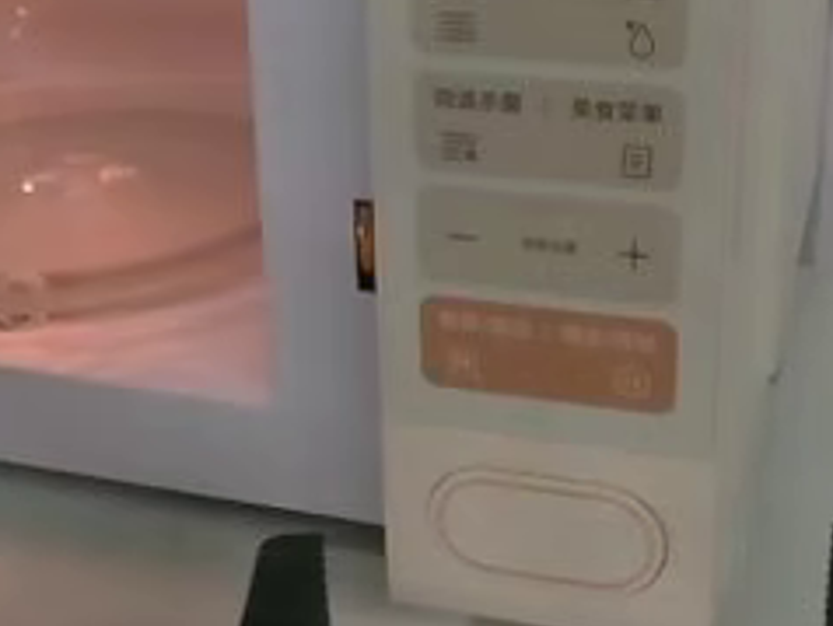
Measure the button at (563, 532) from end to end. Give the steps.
True size: about 5.7 cm
Opposite edges: (431, 514), (667, 546)
Apparent size = sqrt((667 - 431)^2 + (546 - 514)^2) = 238 px
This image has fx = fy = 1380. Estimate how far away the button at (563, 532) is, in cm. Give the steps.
Depth = focal length * true size / apparent size = 1380 * 5.7 / 238 = 33.1 cm
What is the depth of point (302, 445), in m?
0.360
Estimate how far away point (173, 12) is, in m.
0.661
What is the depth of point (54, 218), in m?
0.487
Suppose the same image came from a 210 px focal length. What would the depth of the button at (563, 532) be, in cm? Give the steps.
Depth = focal length * true size / apparent size = 210 * 5.7 / 238 = 5.0 cm
